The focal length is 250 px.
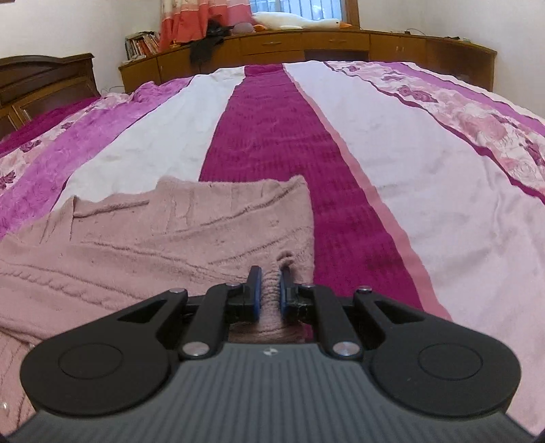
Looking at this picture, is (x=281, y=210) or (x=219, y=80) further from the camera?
(x=219, y=80)

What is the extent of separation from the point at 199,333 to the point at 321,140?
12.50 inches

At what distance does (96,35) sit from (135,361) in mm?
2579

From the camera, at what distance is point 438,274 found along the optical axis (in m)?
0.14

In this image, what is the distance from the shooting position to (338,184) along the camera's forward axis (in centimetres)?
25.2

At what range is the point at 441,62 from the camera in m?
1.55

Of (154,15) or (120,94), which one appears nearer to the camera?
(120,94)

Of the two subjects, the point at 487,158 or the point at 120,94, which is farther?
the point at 120,94

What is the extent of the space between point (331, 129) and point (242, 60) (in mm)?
1992

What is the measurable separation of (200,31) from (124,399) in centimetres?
247.1

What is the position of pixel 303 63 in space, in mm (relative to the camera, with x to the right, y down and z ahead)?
(150, -727, 1081)

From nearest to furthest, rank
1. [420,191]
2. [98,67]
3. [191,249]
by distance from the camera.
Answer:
[191,249]
[420,191]
[98,67]

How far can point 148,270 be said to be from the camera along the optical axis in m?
0.16

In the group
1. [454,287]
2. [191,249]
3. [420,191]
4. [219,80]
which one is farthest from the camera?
[219,80]

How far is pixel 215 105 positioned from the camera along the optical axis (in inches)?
23.11

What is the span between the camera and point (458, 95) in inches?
20.01

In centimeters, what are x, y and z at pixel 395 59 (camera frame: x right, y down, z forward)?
(113.1, -140.9, 182.2)

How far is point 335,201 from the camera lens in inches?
9.09

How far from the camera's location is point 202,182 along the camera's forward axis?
29.7 cm

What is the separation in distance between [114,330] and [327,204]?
0.20m

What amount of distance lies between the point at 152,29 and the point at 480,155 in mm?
2906

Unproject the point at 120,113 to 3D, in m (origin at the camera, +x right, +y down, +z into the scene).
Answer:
(-0.597, -0.388, 0.813)

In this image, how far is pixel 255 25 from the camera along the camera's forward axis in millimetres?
1952
